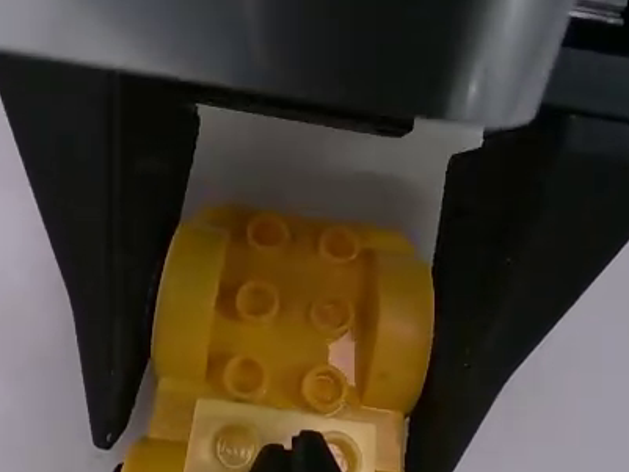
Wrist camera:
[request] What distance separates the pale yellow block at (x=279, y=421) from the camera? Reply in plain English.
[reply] Looking through the camera, the pale yellow block at (x=279, y=421) is about 107 millimetres away.
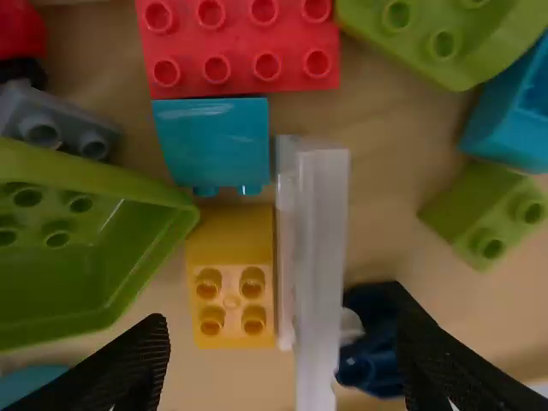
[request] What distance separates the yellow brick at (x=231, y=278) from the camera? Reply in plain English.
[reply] Looking through the camera, the yellow brick at (x=231, y=278) is about 120 millimetres away.
